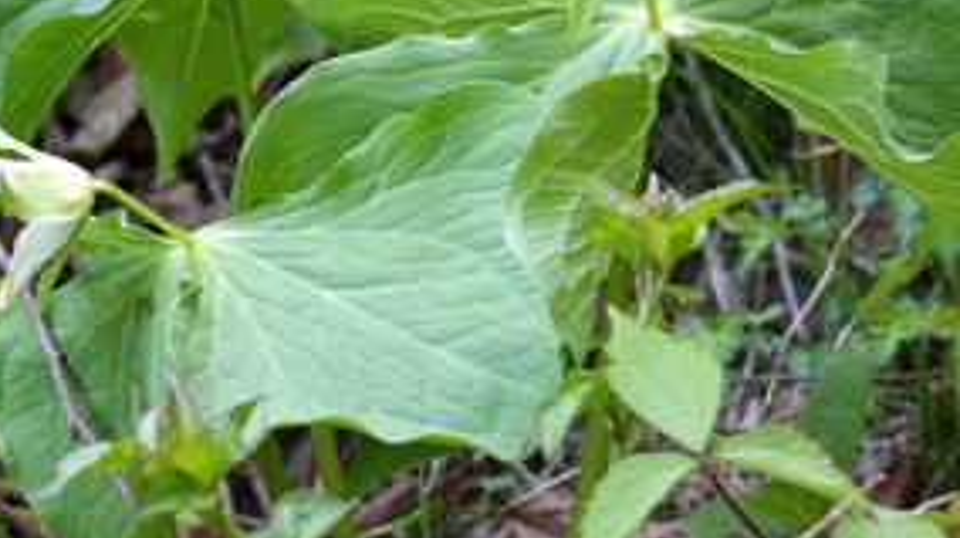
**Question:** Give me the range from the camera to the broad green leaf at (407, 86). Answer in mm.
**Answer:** 880 mm

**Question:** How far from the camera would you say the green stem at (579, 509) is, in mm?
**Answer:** 849 mm

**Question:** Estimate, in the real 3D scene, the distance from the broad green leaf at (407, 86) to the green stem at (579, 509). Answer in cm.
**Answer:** 14 cm

